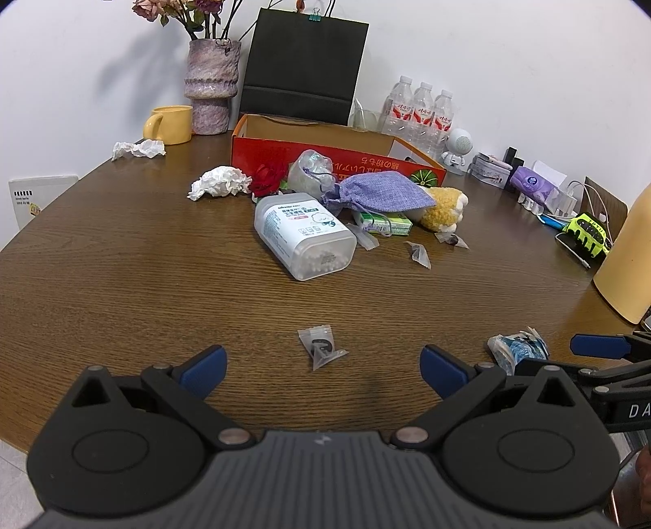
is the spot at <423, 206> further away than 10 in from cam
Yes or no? Yes
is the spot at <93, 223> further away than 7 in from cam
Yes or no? Yes
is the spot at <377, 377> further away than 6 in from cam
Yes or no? Yes
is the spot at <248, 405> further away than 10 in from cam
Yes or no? No
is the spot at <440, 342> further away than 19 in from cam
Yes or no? No
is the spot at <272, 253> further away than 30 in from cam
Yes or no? No
